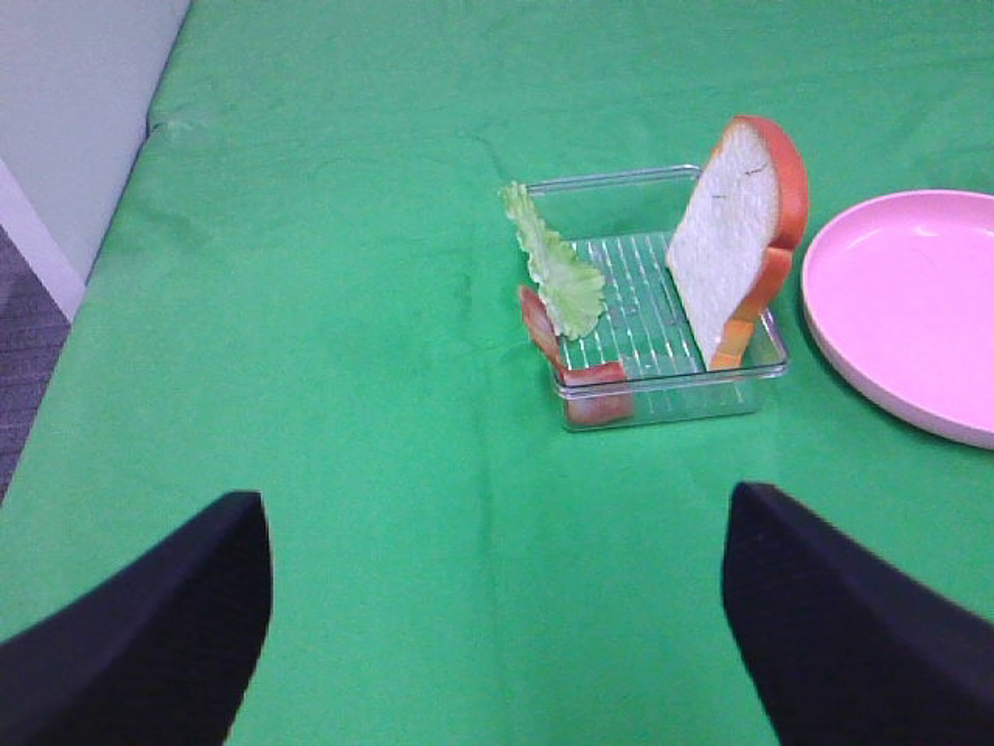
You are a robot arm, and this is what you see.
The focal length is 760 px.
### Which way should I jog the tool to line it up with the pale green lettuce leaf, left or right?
right

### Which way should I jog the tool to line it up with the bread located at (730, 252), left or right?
right

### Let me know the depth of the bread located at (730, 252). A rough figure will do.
~18 in

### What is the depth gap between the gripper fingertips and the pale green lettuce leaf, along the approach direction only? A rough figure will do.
~16 in

